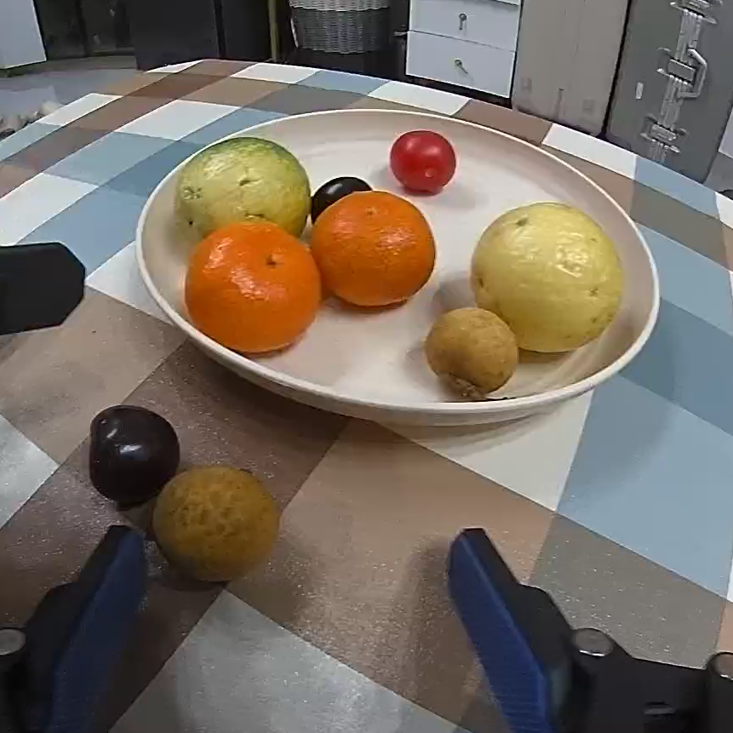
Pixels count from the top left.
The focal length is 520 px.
- width of the small dark fruit at (135,450) in scene: 2 cm
- farther object (the green fruit at (239,178) | the yellow-green round fruit at (547,270)): the green fruit
- direct distance the plate at (357,362)–the yellow-green round fruit at (547,270): 6 cm
- measured depth of the plate at (357,362): 16 cm
- the small dark fruit at (135,450) depth estimate: 12 cm
